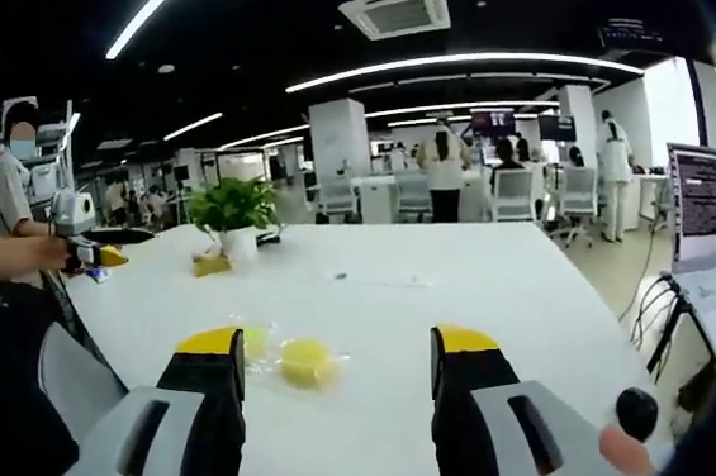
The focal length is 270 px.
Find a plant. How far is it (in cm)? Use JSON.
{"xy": [237, 204], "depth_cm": 90.3}
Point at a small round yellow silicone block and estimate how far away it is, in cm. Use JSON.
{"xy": [307, 362], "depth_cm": 35.8}
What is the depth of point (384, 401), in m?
0.299
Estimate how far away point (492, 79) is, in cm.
444.1
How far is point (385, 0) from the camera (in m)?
1.739
